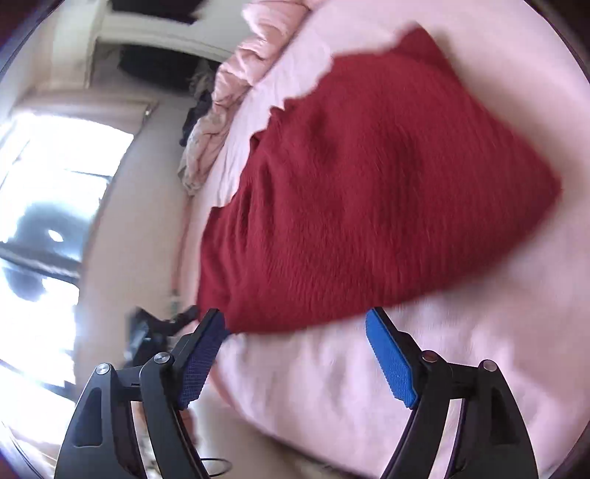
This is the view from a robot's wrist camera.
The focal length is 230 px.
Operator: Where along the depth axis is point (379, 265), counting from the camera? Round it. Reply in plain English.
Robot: The distance between the lens and point (379, 265) is 6 inches.
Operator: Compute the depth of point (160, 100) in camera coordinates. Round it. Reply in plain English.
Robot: In camera coordinates, point (160, 100) has a depth of 55 inches.
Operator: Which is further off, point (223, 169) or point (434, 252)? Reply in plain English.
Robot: Of the two, point (223, 169) and point (434, 252), the farther is point (223, 169).
